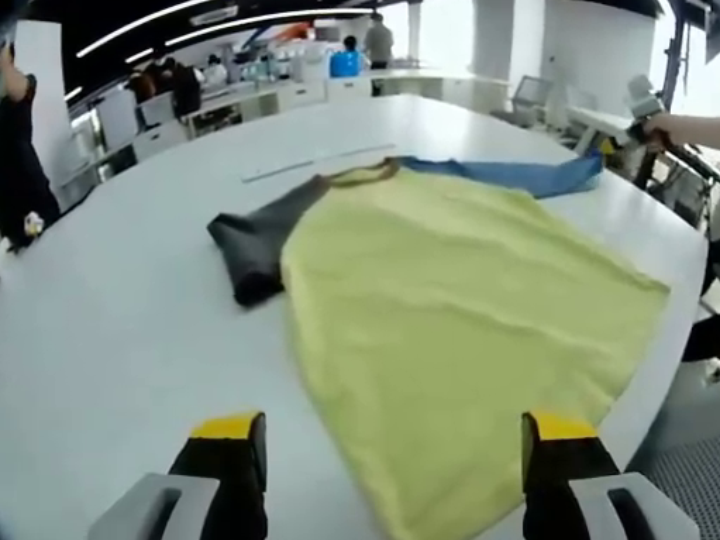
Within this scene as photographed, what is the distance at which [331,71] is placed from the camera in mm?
2162

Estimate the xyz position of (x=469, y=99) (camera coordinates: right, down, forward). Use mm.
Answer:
(1110, -1844, 2657)

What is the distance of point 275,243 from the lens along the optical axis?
309 millimetres

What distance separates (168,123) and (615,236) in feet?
8.36

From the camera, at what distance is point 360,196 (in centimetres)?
37.6

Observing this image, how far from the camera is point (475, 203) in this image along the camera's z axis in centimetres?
35.4

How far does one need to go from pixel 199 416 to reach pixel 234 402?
0.105ft

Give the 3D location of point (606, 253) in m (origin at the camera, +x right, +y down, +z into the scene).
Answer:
(0.290, -0.026, 0.266)

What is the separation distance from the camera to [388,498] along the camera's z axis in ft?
0.43

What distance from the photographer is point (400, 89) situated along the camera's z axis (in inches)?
103.73

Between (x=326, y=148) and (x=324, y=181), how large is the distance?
0.18 metres

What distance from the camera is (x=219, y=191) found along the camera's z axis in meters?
0.46

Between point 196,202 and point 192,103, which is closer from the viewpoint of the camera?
point 196,202

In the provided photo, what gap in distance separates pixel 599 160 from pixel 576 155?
0.519 feet

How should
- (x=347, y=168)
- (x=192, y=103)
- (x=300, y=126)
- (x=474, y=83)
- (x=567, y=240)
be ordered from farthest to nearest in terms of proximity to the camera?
(x=474, y=83), (x=192, y=103), (x=300, y=126), (x=347, y=168), (x=567, y=240)

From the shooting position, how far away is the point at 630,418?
0.430 ft

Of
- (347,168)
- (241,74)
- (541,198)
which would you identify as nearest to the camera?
(541,198)

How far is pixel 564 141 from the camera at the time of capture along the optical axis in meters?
1.90

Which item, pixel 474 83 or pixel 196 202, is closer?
pixel 196 202

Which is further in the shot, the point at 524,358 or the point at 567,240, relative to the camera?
the point at 567,240

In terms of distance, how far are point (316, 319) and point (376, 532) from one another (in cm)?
16.3

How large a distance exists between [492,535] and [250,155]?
27.32 inches

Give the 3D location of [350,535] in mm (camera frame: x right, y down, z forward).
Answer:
(-10, 143, 115)
